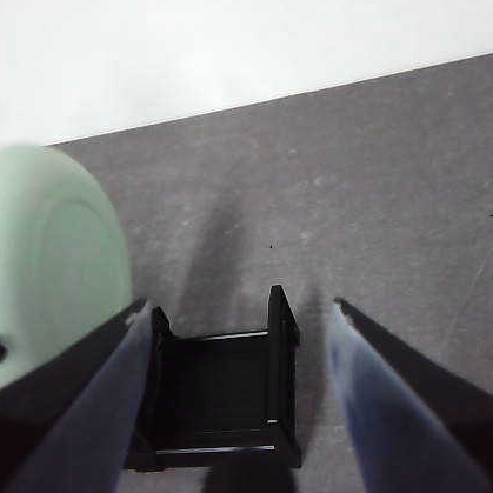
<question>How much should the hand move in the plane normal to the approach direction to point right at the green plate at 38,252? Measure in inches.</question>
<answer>left 4.8 inches and down 2.7 inches</answer>
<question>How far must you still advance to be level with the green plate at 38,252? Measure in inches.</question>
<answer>about 6.9 inches</answer>
